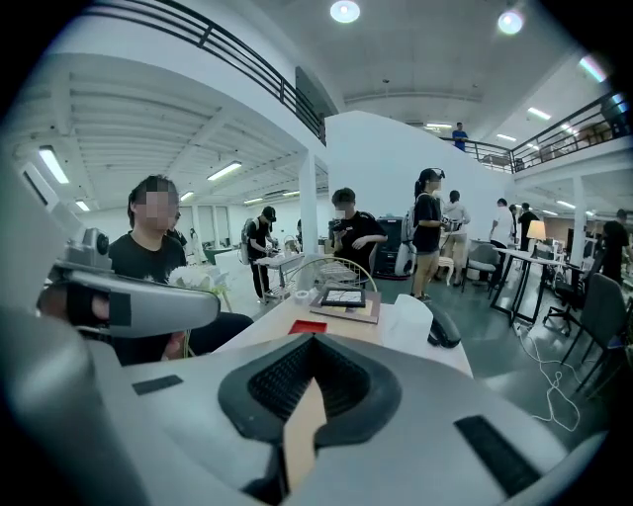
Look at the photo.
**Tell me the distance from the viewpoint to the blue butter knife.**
no blue butter knife in view

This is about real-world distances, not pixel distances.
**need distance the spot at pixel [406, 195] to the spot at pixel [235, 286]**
3.94m

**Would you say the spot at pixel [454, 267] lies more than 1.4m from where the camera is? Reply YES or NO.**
YES

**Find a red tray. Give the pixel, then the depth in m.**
[308, 326], 0.43m

